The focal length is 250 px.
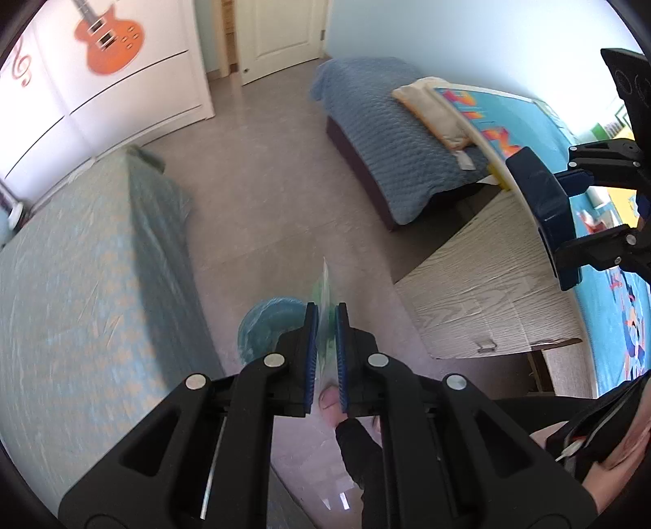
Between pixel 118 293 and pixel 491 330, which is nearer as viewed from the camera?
pixel 118 293

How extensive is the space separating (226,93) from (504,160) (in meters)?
1.749

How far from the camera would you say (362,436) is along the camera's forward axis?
57.3cm

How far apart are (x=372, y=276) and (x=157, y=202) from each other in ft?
2.796

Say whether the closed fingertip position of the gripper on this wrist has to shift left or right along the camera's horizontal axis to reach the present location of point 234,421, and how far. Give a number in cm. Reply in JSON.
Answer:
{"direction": "left", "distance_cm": 2.4}

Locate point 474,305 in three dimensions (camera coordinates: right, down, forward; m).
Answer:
(0.375, 0.130, 0.552)

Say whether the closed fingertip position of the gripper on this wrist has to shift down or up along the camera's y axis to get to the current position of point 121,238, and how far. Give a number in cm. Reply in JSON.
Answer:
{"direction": "up", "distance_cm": 7.4}

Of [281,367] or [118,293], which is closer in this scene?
[281,367]

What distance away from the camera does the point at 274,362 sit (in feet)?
0.247

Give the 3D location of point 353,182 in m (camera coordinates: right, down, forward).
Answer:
(0.125, -0.344, 1.160)

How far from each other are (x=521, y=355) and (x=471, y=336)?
0.709 metres

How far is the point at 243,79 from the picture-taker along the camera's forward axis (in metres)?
1.395

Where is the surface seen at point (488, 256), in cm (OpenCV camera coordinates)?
(34.8, 0.6, 46.2)

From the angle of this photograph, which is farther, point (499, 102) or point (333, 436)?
point (333, 436)

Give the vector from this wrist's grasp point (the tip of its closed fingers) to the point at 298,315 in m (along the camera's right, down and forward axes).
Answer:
(-0.087, 0.150, 0.606)

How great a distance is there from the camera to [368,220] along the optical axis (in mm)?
1087

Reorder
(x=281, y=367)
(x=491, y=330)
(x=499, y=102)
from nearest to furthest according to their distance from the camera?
(x=281, y=367) < (x=499, y=102) < (x=491, y=330)

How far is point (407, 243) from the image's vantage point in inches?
41.92

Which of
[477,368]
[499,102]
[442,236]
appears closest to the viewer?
[499,102]

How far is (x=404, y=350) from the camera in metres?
0.891

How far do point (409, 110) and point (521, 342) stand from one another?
2.583 feet

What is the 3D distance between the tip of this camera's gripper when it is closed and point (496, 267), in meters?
0.479

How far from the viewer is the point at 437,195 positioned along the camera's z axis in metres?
0.726

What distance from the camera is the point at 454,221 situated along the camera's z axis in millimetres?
1151

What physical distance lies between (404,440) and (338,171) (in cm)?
121.7

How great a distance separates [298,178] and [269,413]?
115.2 cm

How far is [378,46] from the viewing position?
111.4cm
